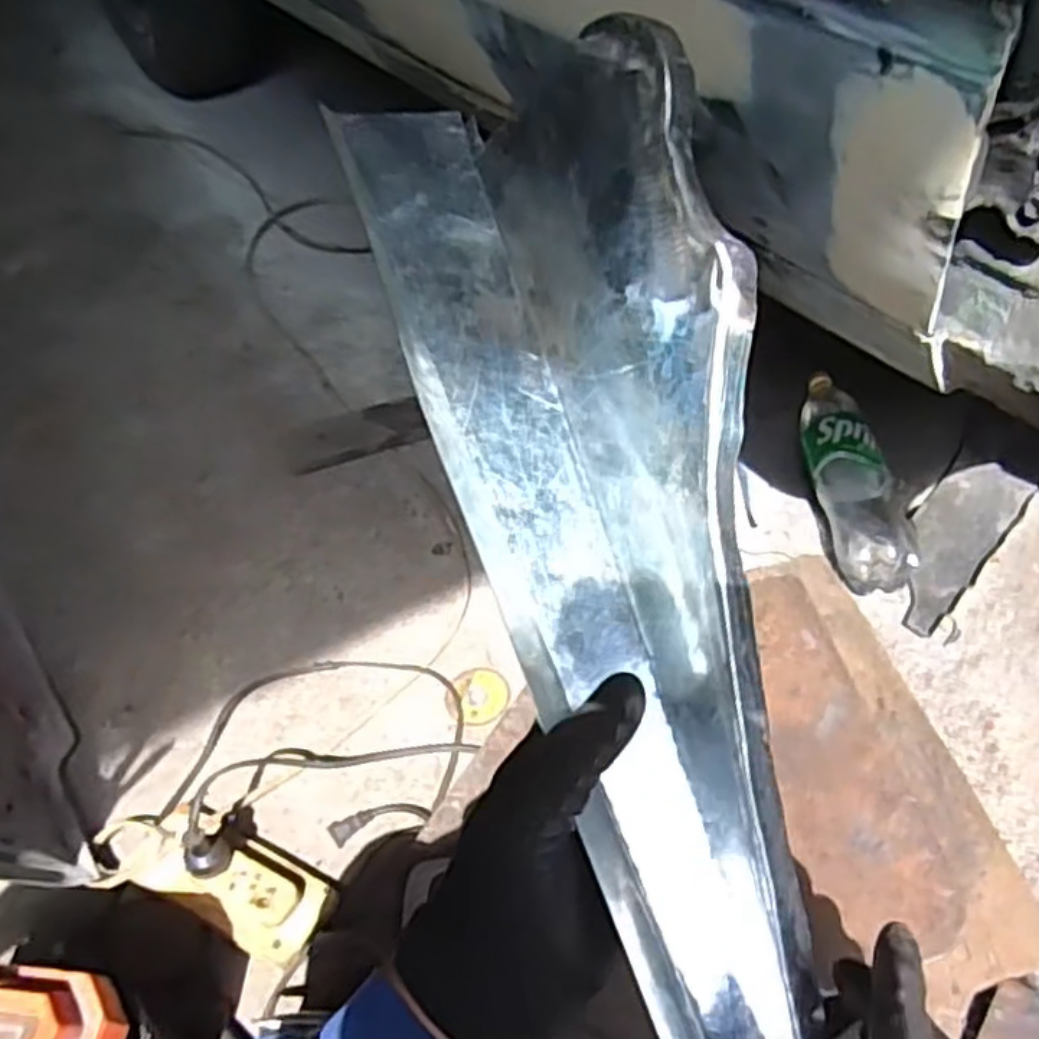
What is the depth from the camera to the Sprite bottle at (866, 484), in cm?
109.3
